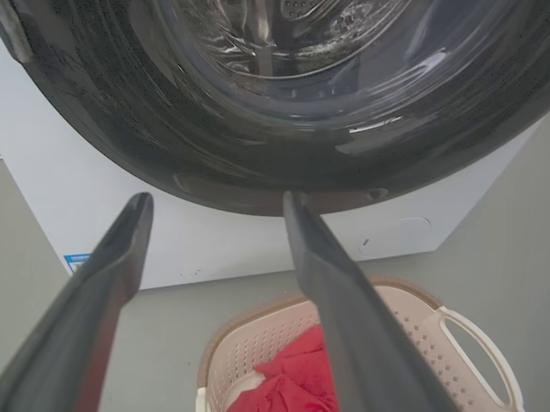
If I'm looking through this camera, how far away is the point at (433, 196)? 20.1 inches
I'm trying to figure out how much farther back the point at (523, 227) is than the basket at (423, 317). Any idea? 11.6 inches
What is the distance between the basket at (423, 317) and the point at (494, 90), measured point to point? 10.8 inches
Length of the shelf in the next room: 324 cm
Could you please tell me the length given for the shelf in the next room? The length given for the shelf in the next room is 324 cm.
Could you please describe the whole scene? A white front-loading washing machine with a dark round door stands on a grey floor, with its metal drum partly visible. In front of it is a pale pink basket holding red fabric. Two grey gripper fingers reach into the view from the bottom edge.
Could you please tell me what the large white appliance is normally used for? It is normally used for washing clothes and other laundry.
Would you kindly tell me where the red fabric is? The red fabric is in the pale pink basket.
